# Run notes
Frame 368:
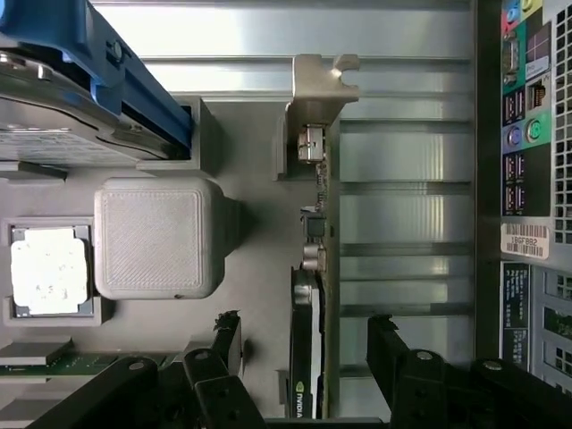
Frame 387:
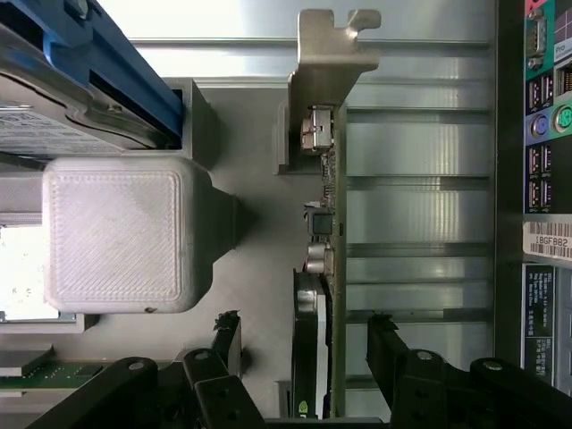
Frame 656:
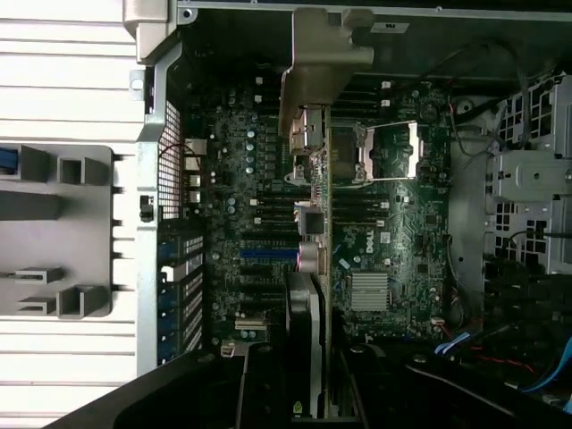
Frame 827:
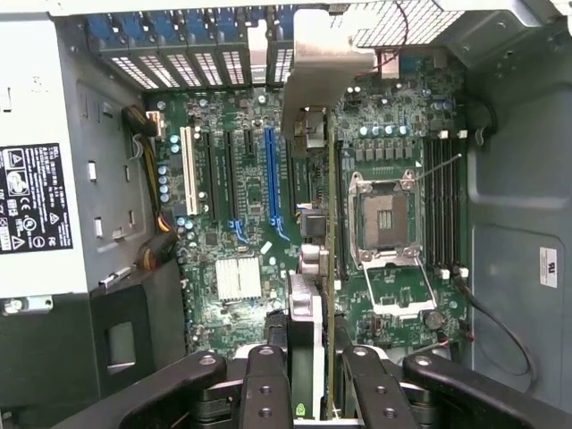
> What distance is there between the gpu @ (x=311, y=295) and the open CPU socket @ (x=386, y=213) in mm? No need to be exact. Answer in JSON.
{"answer_mm": 256}
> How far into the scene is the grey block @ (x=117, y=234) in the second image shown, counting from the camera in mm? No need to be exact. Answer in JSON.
{"answer_mm": 61}
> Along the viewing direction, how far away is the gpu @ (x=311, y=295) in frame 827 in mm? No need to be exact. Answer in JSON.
{"answer_mm": 136}
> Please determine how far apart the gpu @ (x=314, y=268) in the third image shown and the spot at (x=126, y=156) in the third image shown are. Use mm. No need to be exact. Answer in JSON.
{"answer_mm": 359}
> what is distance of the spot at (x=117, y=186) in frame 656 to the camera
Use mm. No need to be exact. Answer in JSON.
{"answer_mm": 428}
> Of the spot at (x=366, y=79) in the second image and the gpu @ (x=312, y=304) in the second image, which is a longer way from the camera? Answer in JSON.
{"answer": "spot at (x=366, y=79) in the second image"}
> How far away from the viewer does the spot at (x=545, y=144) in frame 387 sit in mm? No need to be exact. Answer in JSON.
{"answer_mm": 177}
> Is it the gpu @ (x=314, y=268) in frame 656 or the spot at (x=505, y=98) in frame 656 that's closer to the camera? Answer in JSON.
{"answer": "gpu @ (x=314, y=268) in frame 656"}
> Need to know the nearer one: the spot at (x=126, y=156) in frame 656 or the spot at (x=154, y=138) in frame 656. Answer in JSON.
{"answer": "spot at (x=154, y=138) in frame 656"}
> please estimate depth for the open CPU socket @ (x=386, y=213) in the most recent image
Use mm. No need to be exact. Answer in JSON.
{"answer_mm": 371}
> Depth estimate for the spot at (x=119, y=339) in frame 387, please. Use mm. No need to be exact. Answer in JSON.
{"answer_mm": 202}
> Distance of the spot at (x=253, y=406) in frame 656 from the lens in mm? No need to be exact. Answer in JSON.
{"answer_mm": 75}
